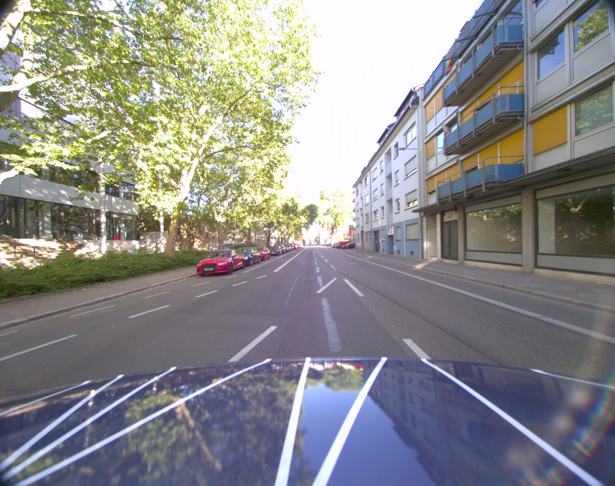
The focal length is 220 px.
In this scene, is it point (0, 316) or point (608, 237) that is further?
point (608, 237)

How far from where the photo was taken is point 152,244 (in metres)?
37.1

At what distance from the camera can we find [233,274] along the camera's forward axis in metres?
13.3

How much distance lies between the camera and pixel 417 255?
1838 centimetres

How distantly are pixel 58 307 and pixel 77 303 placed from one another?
1.38 feet

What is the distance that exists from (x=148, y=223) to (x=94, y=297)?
104 ft

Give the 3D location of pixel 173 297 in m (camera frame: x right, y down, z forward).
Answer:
(-4.68, 1.91, 7.87)

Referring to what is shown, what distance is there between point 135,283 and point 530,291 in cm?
1540

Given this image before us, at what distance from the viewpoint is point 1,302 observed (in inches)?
252

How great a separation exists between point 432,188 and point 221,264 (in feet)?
49.6

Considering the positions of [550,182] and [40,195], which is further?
[40,195]

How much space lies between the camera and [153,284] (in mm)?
10331

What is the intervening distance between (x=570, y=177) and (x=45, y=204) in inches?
1303

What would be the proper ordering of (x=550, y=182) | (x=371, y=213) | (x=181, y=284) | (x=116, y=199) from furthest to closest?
(x=371, y=213) > (x=116, y=199) > (x=181, y=284) > (x=550, y=182)

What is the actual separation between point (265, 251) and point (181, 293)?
14492 mm

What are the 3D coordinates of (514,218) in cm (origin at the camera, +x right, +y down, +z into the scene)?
(1172, -136, 1263)

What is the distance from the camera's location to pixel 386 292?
744 centimetres

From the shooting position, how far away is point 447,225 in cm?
1429

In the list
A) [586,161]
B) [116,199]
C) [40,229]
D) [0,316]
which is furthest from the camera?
[116,199]

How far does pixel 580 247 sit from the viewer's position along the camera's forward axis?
12.6 meters

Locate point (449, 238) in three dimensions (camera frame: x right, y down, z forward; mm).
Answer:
(8979, -274, 14125)

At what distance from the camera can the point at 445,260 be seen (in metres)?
14.6
